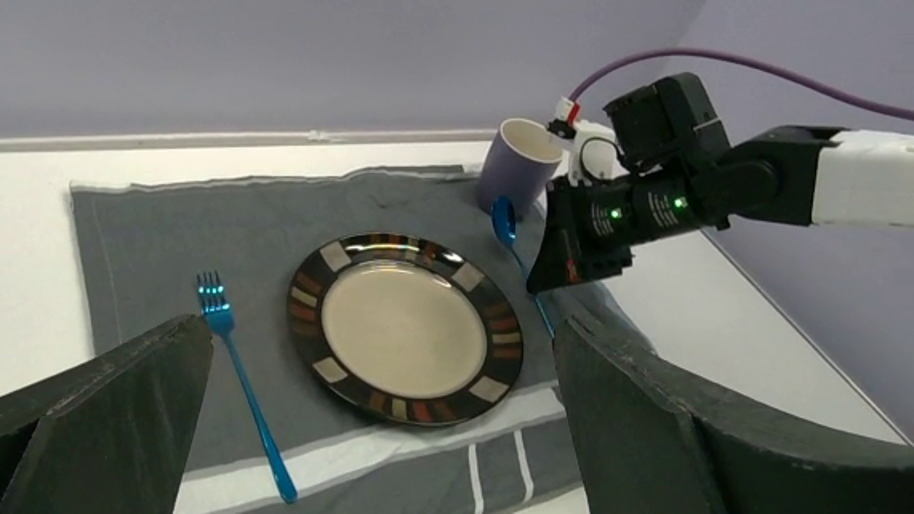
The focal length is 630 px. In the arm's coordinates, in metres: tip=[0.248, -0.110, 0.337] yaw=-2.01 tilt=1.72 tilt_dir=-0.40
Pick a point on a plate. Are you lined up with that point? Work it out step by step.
Plate: pixel (399, 325)
Going straight down, the gripper lands: below the image
Offset right in the image ≈ 0.089 m
Offset up in the image ≈ 0.284 m
Image right, in the arm's axes = (cos(yaw), sin(yaw)) = (cos(-2.01), sin(-2.01)) = (-0.425, -0.905)
Image up, in the arm's axes = (-sin(yaw), cos(yaw)) = (0.905, -0.425)
Move = offset right * image right + offset up * image up = 0.089 * (-0.425, -0.905) + 0.284 * (0.905, -0.425) = (0.219, -0.201) m
Goal = tip + move = (0.248, -0.110) + (0.219, -0.201) = (0.467, -0.311) m
Length of the move = sqrt(0.219^2 + (-0.201)^2) = 0.297 m
Lined up (within 0.02 m)? 0.297 >= 0.02, so no
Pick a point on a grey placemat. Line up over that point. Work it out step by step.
Grey placemat: pixel (381, 489)
Going straight down, the gripper lands: below the image
Offset right in the image ≈ 0.079 m
Offset up in the image ≈ 0.126 m
Image right, in the arm's axes = (cos(yaw), sin(yaw)) = (cos(-2.01), sin(-2.01)) = (-0.425, -0.905)
Image up, in the arm's axes = (-sin(yaw), cos(yaw)) = (0.905, -0.425)
Move = offset right * image right + offset up * image up = 0.079 * (-0.425, -0.905) + 0.126 * (0.905, -0.425) = (0.080, -0.125) m
Goal = tip + move = (0.248, -0.110) + (0.080, -0.125) = (0.328, -0.235) m
Length of the move = sqrt(0.080^2 + (-0.125)^2) = 0.148 m
Already lined up (within 0.02 m)? 0.148 >= 0.02, so no
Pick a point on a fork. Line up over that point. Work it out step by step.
Fork: pixel (215, 305)
Going straight down, the gripper lands: below the image
Offset right in the image ≈ -0.075 m
Offset up in the image ≈ 0.268 m
Image right, in the arm's axes = (cos(yaw), sin(yaw)) = (cos(-2.01), sin(-2.01)) = (-0.425, -0.905)
Image up, in the arm's axes = (-sin(yaw), cos(yaw)) = (0.905, -0.425)
Move = offset right * image right + offset up * image up = -0.075 * (-0.425, -0.905) + 0.268 * (0.905, -0.425) = (0.274, -0.046) m
Goal = tip + move = (0.248, -0.110) + (0.274, -0.046) = (0.522, -0.156) m
Length of the move = sqrt(0.274^2 + (-0.046)^2) = 0.278 m
Already lined up (within 0.02 m)? 0.278 >= 0.02, so no
